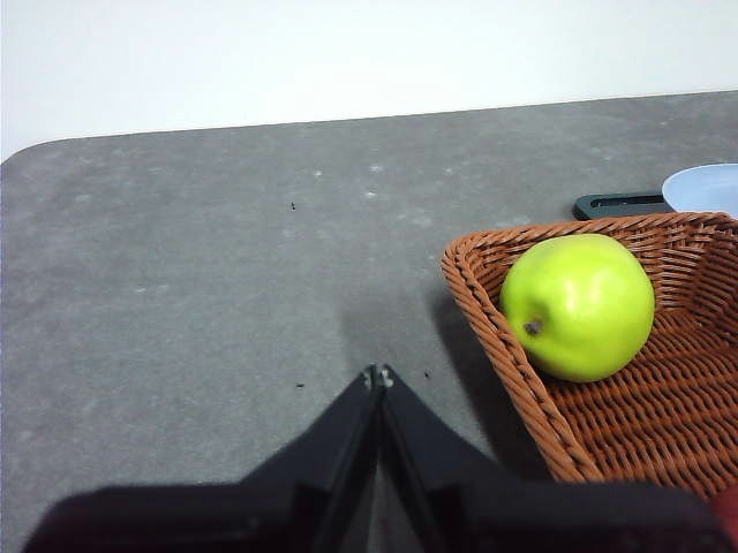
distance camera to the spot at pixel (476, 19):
0.686 metres
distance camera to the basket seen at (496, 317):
0.239 metres
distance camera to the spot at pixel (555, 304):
0.241 metres
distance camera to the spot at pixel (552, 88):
0.753 metres
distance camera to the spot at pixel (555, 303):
0.241 metres
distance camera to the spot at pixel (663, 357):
0.293 metres
